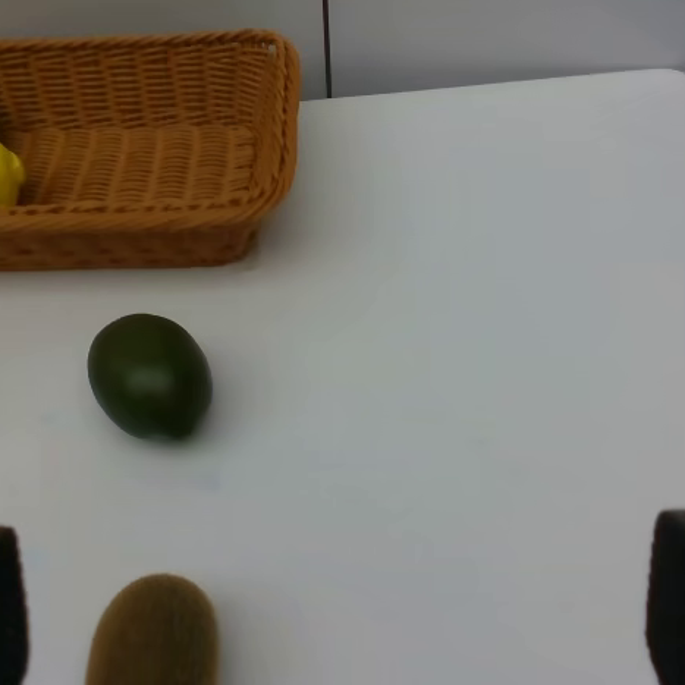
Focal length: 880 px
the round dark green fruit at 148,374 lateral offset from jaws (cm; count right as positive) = -8.0
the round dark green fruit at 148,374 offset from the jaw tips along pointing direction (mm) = 292
